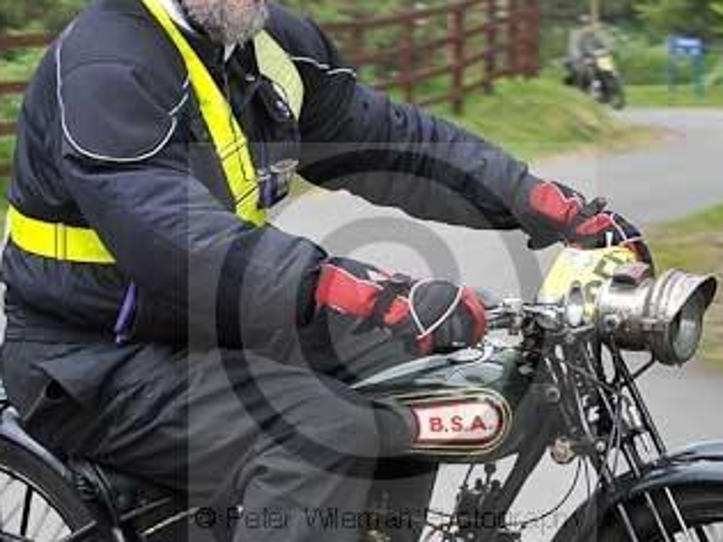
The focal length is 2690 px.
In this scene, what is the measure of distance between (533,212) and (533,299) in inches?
17.2

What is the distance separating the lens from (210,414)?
539cm

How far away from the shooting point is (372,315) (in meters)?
5.01

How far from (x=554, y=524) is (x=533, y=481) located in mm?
611

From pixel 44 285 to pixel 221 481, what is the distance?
1.78ft

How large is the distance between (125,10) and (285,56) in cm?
45

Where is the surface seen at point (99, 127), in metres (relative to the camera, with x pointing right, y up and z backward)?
(-0.51, 0.28, -5.27)

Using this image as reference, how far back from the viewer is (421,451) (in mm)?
5276

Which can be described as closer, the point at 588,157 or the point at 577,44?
the point at 588,157

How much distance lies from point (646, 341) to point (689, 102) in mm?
38638

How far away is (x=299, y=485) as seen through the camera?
17.2 ft

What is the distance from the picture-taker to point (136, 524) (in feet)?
18.6

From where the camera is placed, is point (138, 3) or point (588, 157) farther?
point (588, 157)

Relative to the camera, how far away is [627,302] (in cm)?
517

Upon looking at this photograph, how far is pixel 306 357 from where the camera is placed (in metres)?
5.40

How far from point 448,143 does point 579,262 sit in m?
0.71

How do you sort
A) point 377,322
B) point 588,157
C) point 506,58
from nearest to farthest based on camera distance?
point 377,322 < point 588,157 < point 506,58

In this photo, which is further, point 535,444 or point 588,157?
point 588,157

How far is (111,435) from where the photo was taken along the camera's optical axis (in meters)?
5.51

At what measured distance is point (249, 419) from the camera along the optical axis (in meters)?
5.36

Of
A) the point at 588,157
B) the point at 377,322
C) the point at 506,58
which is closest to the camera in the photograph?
the point at 377,322

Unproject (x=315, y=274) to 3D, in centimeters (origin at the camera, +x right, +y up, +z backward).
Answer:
(-9, -1, -512)

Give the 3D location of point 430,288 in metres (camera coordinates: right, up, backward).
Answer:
(0.13, -0.03, -4.96)
